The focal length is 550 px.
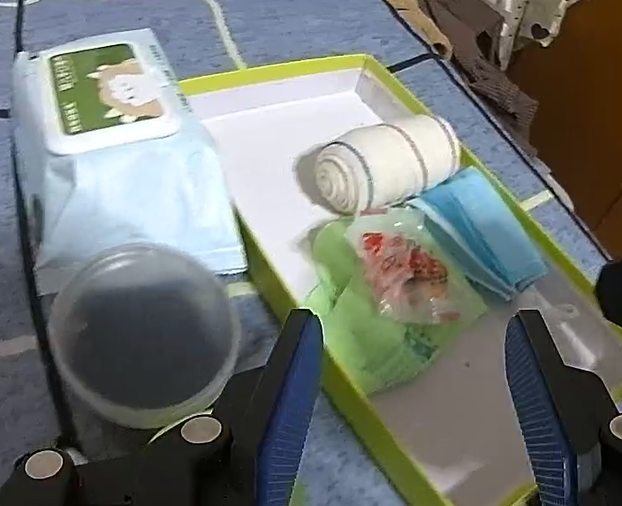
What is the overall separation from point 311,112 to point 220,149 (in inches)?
3.06

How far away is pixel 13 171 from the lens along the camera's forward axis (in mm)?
280

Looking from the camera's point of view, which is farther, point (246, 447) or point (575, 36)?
point (575, 36)

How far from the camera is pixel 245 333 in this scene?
25.7 centimetres

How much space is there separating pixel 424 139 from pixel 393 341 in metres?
0.117

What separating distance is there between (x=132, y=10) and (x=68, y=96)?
0.217 metres

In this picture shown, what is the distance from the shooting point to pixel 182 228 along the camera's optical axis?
23.3 cm

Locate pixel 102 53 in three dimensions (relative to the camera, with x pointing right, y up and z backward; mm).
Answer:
(-115, 101, -263)

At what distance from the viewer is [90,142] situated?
21.3 centimetres

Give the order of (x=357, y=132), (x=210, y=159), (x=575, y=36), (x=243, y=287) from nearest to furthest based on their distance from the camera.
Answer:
(x=210, y=159) < (x=243, y=287) < (x=357, y=132) < (x=575, y=36)

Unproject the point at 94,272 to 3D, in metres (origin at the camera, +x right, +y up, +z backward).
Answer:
(-0.082, -0.009, -0.195)

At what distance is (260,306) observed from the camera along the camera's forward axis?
266 millimetres

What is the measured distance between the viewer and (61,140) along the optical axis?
212mm

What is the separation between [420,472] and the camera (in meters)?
0.199

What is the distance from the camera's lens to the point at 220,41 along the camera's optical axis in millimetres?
400

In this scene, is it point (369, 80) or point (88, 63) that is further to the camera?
point (369, 80)

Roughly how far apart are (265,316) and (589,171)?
99.8cm

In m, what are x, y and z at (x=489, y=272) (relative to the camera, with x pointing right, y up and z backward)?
(0.095, -0.012, -0.282)

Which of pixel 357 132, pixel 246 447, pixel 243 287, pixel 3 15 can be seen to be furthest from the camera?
pixel 3 15

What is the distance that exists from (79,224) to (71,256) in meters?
0.015

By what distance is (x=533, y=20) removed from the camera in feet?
3.017

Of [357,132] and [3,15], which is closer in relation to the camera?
[357,132]

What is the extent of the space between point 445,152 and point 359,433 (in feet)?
0.543
